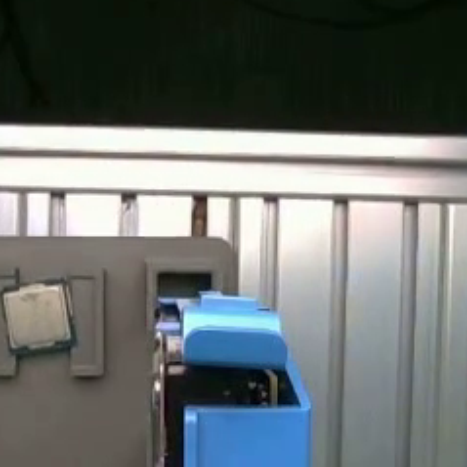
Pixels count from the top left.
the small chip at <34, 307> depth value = 41 centimetres
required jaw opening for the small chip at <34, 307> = 3 centimetres
